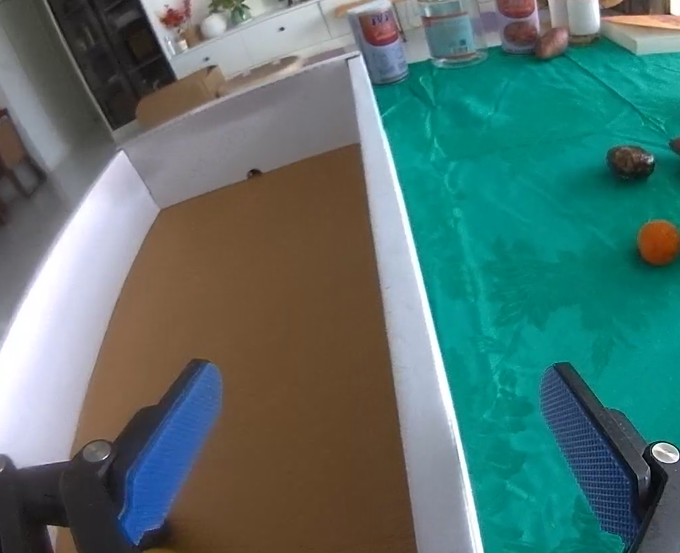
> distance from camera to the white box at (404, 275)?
Around 6.2 in
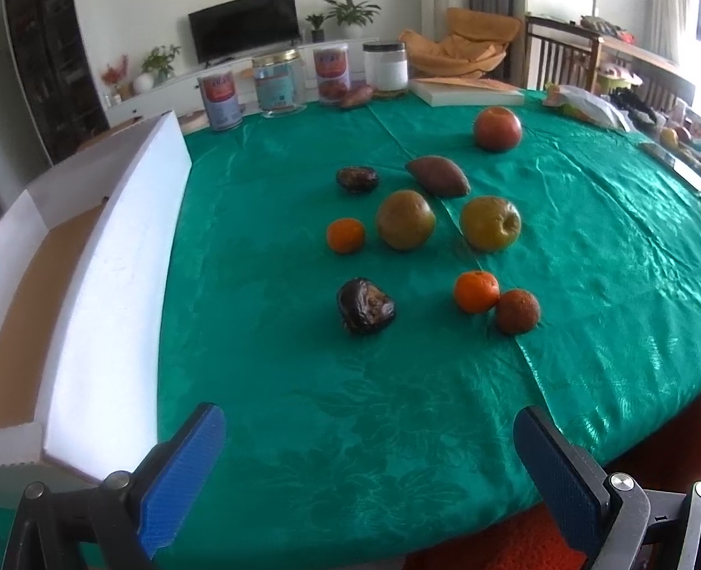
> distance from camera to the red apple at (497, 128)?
Around 15.4 in
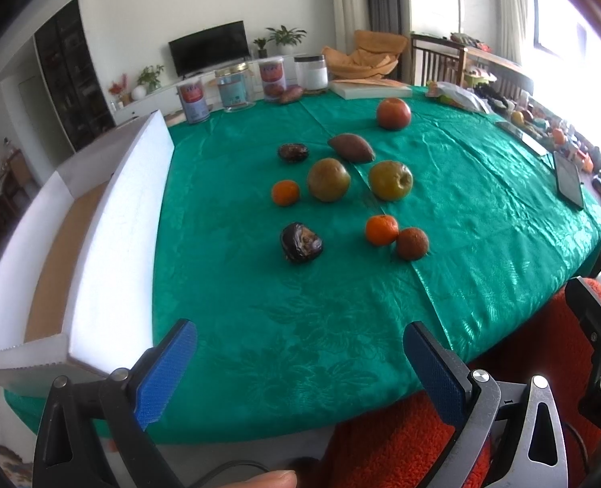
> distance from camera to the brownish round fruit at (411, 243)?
Around 8.2 in
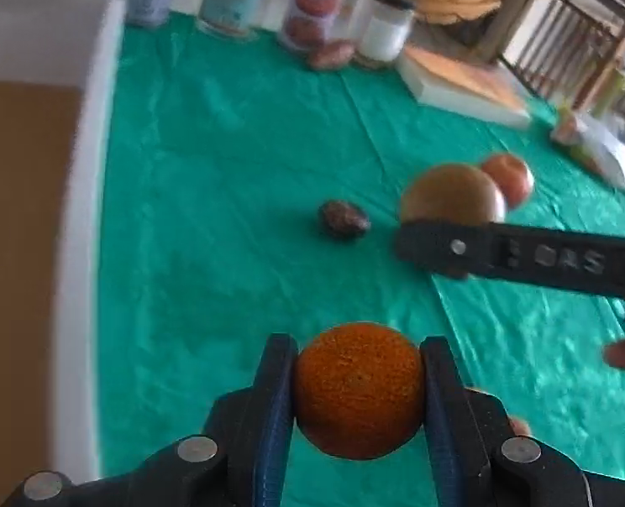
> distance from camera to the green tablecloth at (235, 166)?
Around 18.0 in
